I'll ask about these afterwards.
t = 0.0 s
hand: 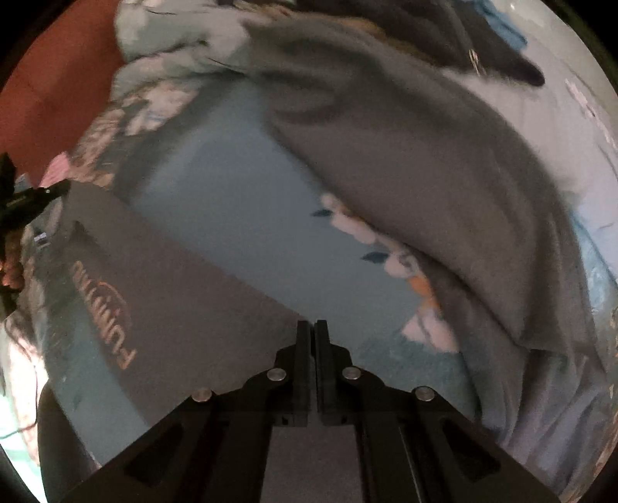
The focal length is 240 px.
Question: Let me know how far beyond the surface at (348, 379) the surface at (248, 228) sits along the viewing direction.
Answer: 132 mm

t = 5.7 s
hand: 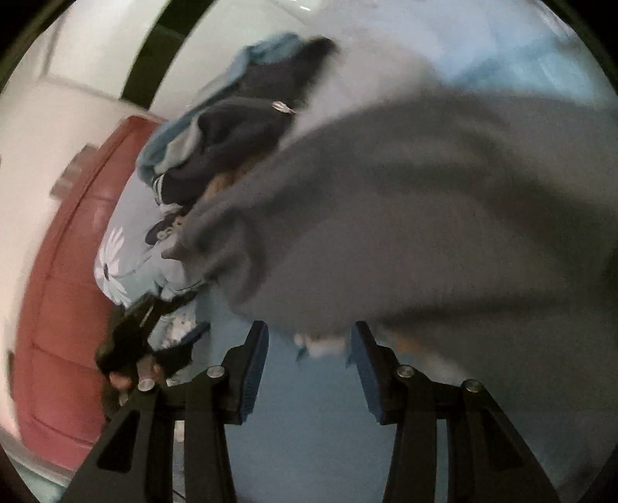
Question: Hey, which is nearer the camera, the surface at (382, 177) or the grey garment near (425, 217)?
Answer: the grey garment near (425, 217)

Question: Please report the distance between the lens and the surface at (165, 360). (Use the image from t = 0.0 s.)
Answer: 190 mm

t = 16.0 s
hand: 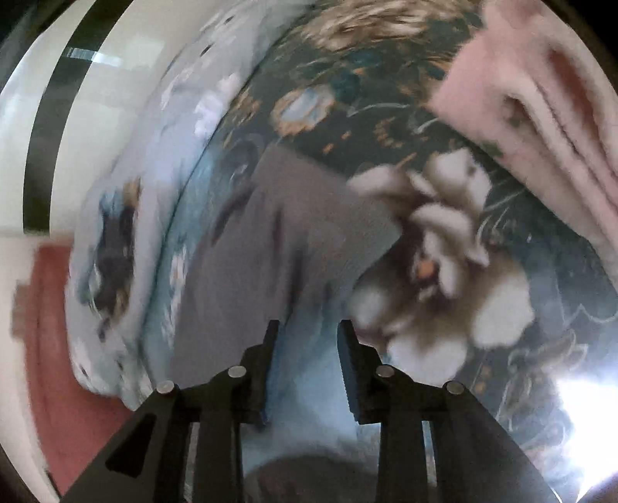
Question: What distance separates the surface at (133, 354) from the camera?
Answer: 557 mm

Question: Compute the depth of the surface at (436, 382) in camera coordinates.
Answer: 132 mm

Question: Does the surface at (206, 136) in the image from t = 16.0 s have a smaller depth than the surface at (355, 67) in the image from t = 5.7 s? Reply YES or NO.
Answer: NO

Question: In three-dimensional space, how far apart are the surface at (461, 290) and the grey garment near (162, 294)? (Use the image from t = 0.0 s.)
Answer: 276 mm

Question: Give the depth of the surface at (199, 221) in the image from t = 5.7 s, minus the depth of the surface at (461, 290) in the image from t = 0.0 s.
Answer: 92 mm

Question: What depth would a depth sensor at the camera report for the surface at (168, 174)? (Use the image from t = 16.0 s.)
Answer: 364 mm

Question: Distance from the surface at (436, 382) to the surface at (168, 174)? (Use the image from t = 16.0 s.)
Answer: 486 mm

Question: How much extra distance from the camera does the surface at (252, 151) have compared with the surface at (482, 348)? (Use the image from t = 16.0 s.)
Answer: 152 mm

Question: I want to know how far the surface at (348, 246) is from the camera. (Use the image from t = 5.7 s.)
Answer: 172 mm

